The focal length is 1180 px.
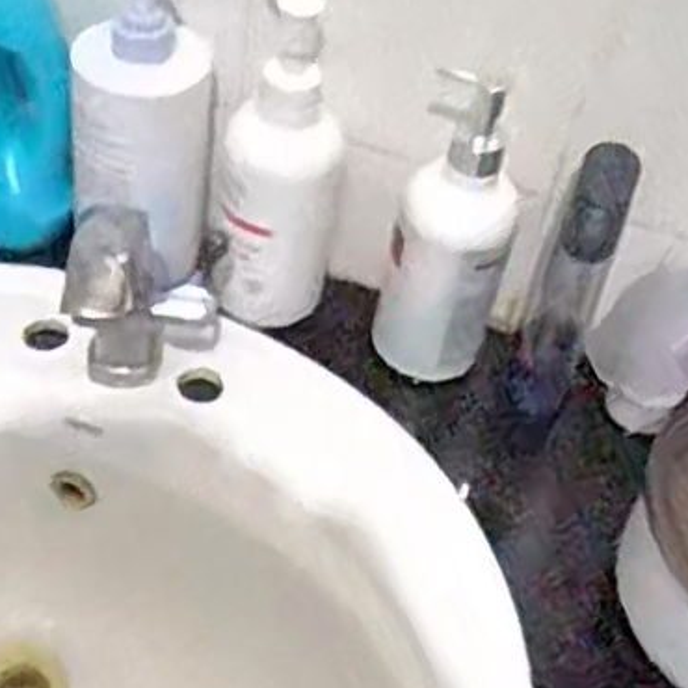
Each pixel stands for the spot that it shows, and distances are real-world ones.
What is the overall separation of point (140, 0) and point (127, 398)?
22.9 centimetres

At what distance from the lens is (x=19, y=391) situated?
0.689 m

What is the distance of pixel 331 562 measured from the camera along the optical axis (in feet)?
2.164

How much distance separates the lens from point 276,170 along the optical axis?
0.663 m

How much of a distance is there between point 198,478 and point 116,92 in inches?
8.91

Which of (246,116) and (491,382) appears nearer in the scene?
(246,116)

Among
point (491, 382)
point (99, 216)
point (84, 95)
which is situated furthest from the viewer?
point (491, 382)

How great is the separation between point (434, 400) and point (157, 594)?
0.209 m

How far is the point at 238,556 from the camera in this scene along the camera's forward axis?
67.3 centimetres

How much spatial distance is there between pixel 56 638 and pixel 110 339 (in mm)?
175

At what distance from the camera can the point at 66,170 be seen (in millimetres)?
738

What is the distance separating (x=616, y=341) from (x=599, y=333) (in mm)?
11

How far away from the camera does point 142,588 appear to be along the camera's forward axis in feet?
2.228

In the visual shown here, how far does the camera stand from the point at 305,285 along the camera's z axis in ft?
2.509

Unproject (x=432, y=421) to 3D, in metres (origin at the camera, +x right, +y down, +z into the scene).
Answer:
(0.055, 0.049, 0.753)

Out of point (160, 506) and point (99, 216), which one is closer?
point (99, 216)

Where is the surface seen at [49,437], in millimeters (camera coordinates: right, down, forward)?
(-173, 55, 683)

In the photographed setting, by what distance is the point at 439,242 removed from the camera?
2.186 ft

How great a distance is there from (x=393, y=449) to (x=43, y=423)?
204 millimetres

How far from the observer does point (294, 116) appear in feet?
2.133

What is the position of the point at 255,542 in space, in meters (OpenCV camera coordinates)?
(-0.050, 0.112, 0.671)

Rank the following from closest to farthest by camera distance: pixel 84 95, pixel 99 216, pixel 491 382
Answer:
pixel 99 216 < pixel 84 95 < pixel 491 382
